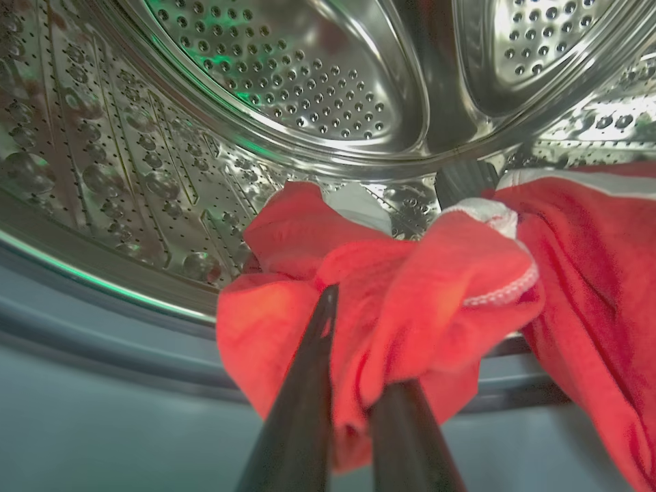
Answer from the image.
- Compare the depth of the spot at pixel (x=83, y=279) and the spot at pixel (x=367, y=45). Which is farther?
- Comparing how far the spot at pixel (x=83, y=279) and the spot at pixel (x=367, y=45) are from the camera, the farther is the spot at pixel (x=367, y=45).
- I'm checking: the spot at pixel (x=167, y=300) further than 10 in from the camera? Answer yes or no.
- No.
- Camera distance of the spot at pixel (x=156, y=328)? Use inches. Round it.
- The picture puts the spot at pixel (x=156, y=328) at a depth of 6 in.
- Give me the depth of the spot at pixel (x=136, y=317). Use inches. Round it.
- The picture puts the spot at pixel (x=136, y=317) at a depth of 6 in.
- Depth to the spot at pixel (x=7, y=313), please. Use inches. Round it.
- From the lens, the spot at pixel (x=7, y=313) is about 5 in away.
- Give me the depth of the spot at pixel (x=65, y=298). Use inches. Round it.
- The spot at pixel (x=65, y=298) sits 5 in from the camera.
